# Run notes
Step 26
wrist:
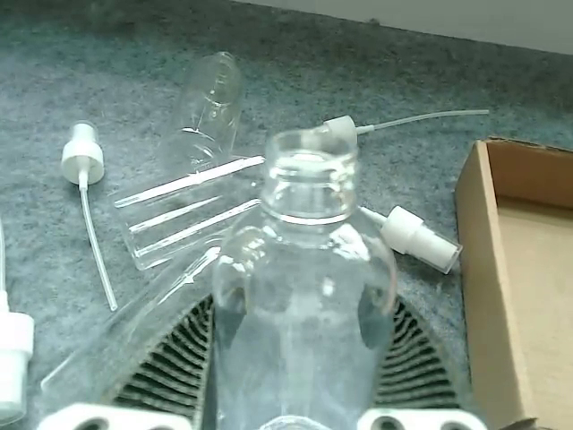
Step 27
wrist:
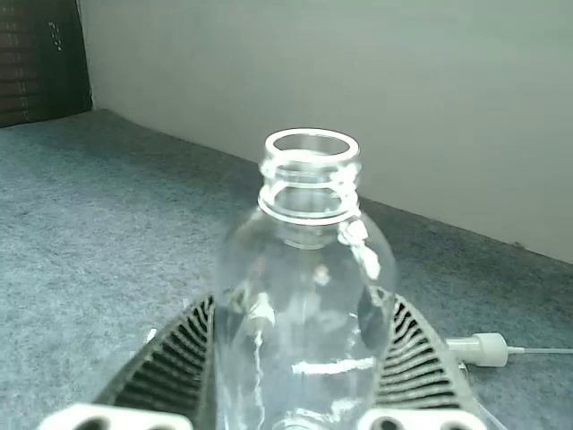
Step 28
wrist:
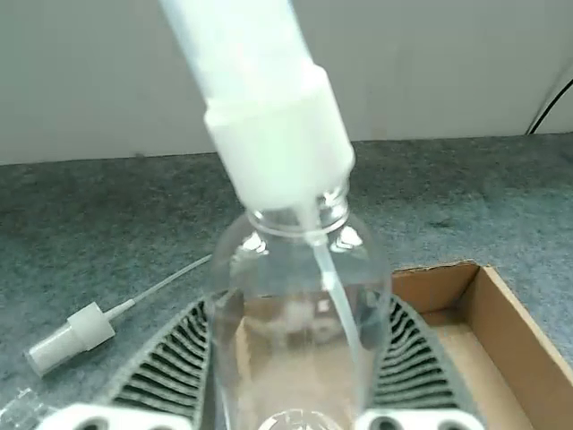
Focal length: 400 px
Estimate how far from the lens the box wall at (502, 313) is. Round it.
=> 23 cm
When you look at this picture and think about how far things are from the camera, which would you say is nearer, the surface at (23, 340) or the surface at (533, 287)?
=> the surface at (23, 340)
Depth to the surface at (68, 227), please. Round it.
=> 31 cm
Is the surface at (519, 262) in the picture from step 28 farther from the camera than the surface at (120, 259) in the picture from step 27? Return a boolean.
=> false
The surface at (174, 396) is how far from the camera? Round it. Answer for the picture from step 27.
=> 8 cm
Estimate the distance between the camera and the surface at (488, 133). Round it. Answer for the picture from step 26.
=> 31 cm
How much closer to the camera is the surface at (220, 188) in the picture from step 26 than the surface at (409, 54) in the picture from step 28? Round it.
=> 12 cm
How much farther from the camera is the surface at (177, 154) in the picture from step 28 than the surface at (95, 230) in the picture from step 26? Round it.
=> 17 cm
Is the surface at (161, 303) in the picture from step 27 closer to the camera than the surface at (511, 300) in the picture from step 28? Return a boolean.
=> false
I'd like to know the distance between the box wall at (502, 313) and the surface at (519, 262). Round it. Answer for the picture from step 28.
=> 10 cm
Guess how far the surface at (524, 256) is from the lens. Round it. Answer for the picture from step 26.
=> 24 cm
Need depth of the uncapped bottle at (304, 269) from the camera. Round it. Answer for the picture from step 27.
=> 10 cm
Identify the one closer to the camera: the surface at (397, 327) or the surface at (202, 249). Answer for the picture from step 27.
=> the surface at (397, 327)
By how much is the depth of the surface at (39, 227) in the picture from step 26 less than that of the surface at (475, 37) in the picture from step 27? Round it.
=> 17 cm
